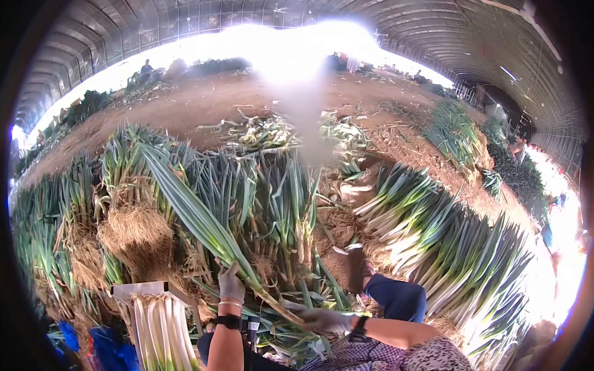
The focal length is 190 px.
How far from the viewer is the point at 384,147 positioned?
2010 mm

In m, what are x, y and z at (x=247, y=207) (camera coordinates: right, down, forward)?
(-0.271, 0.118, 1.016)

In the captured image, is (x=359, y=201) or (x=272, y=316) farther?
(x=359, y=201)

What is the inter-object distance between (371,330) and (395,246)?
73.6cm

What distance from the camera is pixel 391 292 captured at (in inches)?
21.65

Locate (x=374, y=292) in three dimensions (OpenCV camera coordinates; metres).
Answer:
(0.328, 0.455, 0.679)

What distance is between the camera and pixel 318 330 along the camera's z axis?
39.3 cm

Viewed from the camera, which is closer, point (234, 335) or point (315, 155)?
point (234, 335)

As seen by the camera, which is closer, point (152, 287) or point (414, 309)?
point (414, 309)

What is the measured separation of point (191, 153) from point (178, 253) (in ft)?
2.559

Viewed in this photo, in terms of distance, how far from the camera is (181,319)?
0.462 metres

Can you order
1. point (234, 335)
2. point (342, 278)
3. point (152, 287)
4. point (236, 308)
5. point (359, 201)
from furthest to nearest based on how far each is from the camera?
point (359, 201) → point (342, 278) → point (152, 287) → point (236, 308) → point (234, 335)

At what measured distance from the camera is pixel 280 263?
0.880 meters

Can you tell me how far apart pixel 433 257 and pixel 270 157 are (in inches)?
54.80

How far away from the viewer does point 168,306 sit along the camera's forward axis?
0.473 meters

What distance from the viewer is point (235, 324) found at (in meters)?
0.330

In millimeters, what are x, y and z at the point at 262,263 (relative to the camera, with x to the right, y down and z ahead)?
(-154, 346, 801)

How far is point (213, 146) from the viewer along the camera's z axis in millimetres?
1633

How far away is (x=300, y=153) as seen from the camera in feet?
5.133

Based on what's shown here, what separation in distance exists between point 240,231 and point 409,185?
50.11 inches

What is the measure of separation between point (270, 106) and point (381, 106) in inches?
94.20

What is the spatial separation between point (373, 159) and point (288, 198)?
1.031 metres

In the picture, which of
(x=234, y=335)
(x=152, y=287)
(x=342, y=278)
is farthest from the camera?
(x=342, y=278)
